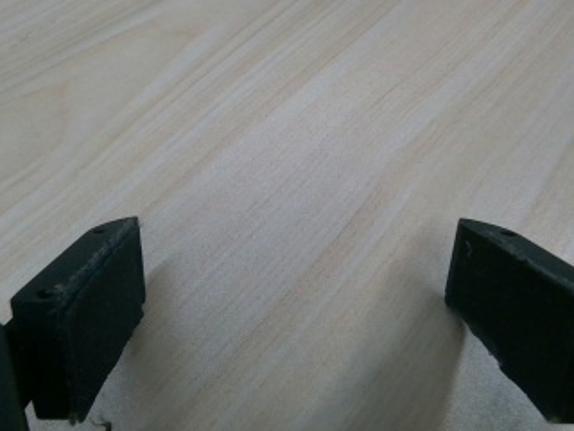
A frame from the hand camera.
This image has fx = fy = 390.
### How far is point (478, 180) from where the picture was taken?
The depth is 12.6 centimetres.

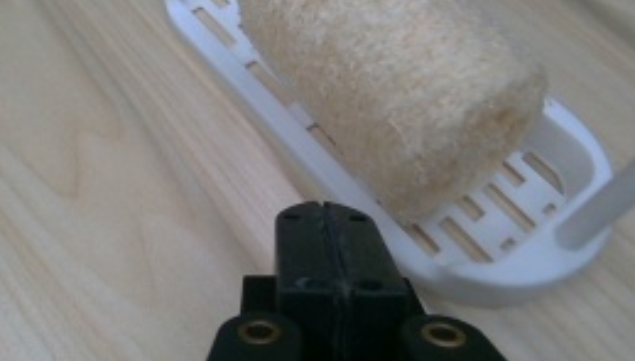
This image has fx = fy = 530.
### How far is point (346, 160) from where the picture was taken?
The depth is 14.4 centimetres.

